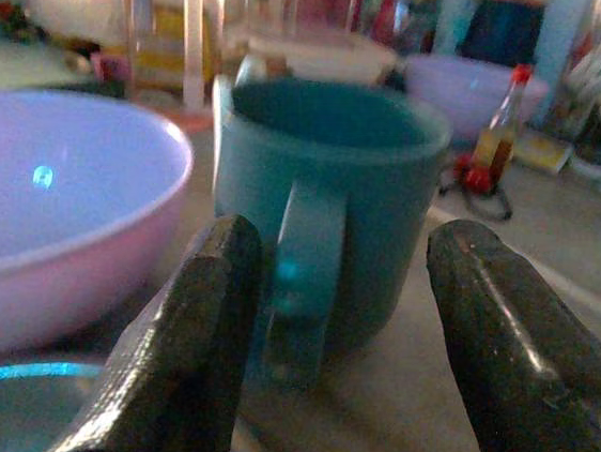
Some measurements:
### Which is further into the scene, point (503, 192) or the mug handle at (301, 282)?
Point (503, 192), by depth.

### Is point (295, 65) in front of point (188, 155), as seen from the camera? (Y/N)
N

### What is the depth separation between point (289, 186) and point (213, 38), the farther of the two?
That's about 23.2 cm.

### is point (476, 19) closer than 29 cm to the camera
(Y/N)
N

